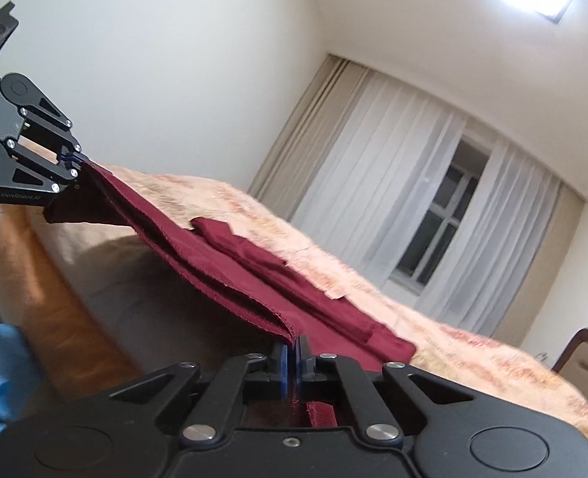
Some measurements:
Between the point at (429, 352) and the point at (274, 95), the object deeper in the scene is the point at (274, 95).
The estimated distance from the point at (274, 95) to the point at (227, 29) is 0.98 metres.
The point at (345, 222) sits 3.04 metres from the camera.
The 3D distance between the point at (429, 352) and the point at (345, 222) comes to 2.49 metres.
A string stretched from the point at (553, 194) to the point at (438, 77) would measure 1.68 metres.
